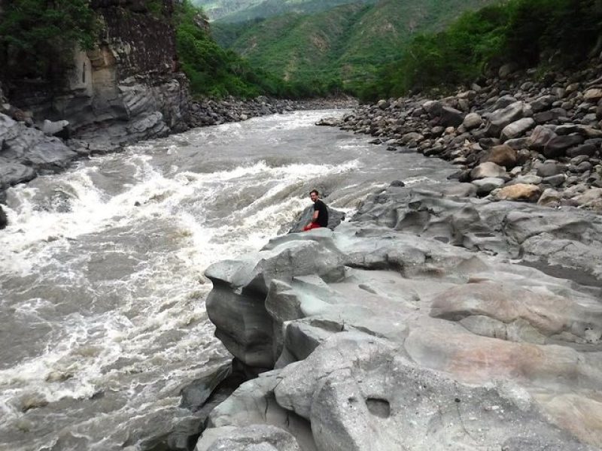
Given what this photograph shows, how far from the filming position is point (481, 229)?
8.60 metres

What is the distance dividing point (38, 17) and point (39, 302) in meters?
18.6

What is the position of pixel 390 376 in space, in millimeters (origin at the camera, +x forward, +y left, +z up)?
(3793, -730, -1223)

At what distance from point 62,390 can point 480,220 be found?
24.5ft

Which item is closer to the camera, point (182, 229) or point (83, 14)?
point (182, 229)

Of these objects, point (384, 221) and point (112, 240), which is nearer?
point (384, 221)

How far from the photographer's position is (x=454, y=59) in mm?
29045

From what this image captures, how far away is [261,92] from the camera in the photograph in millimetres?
62648

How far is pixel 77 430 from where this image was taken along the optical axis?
20.0 feet

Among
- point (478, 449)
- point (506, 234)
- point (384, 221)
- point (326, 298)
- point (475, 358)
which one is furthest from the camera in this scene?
point (384, 221)

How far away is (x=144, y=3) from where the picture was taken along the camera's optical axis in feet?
99.0

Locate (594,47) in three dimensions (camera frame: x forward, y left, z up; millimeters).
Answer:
(16114, -10252, 6208)

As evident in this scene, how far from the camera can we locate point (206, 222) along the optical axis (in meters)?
13.4

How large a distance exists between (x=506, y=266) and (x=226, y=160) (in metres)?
14.8

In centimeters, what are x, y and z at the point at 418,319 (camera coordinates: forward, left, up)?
(501, -126, -100)

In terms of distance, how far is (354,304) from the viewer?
541 cm

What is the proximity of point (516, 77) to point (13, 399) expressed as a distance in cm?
2113

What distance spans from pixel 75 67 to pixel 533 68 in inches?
870

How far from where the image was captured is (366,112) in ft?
109

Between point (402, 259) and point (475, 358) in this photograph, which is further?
point (402, 259)

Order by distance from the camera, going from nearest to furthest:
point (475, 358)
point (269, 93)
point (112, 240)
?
point (475, 358) → point (112, 240) → point (269, 93)

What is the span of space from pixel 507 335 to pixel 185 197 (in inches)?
490

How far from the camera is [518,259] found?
744 cm
